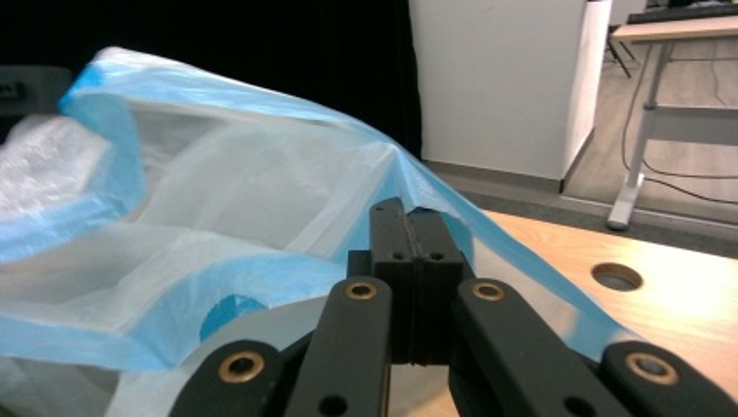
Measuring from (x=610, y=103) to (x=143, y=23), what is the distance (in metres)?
2.942

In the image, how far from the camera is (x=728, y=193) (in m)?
1.602

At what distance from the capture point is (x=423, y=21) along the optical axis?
5.835 feet

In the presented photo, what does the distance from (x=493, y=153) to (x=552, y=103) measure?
0.370 m

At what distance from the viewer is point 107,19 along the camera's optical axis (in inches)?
42.27

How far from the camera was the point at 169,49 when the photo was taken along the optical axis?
1.230 metres

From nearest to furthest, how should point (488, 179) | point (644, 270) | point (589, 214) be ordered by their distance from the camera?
point (644, 270) → point (589, 214) → point (488, 179)

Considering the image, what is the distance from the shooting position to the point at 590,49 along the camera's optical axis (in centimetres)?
170.5

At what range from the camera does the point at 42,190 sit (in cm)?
12.2

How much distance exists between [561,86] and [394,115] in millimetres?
722

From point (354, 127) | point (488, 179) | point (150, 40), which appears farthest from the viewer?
point (488, 179)

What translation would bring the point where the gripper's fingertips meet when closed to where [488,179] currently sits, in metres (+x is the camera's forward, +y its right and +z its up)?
(1.880, 0.624, 0.155)

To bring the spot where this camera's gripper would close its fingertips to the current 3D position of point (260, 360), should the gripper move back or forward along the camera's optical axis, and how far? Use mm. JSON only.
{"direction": "back", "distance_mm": 67}

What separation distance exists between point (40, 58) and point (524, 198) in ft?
6.010

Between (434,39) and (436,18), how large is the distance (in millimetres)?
90

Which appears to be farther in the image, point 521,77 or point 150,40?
point 521,77

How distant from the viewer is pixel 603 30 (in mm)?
1831

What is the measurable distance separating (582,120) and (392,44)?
1.061 m

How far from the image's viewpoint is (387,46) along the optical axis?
1599 millimetres

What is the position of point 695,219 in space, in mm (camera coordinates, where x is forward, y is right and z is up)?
(1463, 1275, -46)

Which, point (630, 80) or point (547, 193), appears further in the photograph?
point (630, 80)

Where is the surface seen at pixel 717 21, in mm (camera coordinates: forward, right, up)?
(1143, 1058, 564)

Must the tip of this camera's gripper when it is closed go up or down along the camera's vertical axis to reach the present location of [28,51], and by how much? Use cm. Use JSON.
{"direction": "up", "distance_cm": 40.5}

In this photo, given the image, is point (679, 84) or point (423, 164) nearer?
point (423, 164)

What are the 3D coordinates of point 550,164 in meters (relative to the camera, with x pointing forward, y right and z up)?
(1.789, 0.867, 0.208)

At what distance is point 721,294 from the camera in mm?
383

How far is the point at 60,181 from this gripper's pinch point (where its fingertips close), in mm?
113
